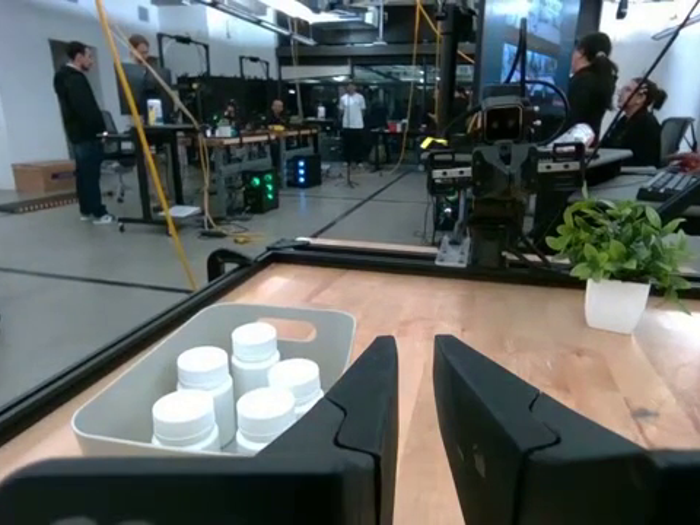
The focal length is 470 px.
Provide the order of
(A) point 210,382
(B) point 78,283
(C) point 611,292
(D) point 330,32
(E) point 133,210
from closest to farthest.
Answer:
(A) point 210,382, (C) point 611,292, (B) point 78,283, (E) point 133,210, (D) point 330,32

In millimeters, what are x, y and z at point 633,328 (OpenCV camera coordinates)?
(342, 80, 551)

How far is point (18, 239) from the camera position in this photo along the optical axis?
4.231 m

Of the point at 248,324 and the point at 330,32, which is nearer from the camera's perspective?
the point at 248,324

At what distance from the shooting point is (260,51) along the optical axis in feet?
18.181

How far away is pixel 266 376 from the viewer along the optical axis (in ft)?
1.264

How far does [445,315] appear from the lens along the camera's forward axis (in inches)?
24.28

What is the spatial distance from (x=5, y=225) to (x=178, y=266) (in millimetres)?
2432

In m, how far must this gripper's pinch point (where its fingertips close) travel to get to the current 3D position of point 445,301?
0.573

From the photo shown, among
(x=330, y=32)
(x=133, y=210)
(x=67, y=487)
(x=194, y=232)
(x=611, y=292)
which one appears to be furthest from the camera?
(x=330, y=32)

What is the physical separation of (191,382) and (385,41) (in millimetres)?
5713

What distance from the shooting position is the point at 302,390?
330 mm

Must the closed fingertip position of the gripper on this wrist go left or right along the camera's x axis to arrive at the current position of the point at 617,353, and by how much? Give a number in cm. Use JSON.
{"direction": "right", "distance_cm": 28.6}

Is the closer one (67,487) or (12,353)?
(67,487)

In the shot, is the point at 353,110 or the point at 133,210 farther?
the point at 353,110

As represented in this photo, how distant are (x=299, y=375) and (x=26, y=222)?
5505mm

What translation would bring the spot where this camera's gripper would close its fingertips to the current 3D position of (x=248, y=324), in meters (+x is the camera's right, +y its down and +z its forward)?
(-0.101, 0.033, 0.300)

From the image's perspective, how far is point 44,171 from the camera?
18.215 feet

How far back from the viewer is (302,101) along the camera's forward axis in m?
5.654

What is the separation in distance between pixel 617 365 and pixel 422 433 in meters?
0.250

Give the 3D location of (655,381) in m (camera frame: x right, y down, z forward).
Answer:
(0.309, 0.120, 0.461)

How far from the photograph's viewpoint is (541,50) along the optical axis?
1.428 metres

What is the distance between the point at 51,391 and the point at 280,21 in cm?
578.2

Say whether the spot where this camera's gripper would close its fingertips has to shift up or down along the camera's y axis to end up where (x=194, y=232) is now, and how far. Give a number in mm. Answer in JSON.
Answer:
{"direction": "up", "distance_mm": 293}

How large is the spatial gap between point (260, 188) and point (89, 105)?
5.803 feet

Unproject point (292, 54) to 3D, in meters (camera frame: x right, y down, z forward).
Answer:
(-0.671, -2.437, 5.579)

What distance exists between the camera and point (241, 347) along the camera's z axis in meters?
0.386
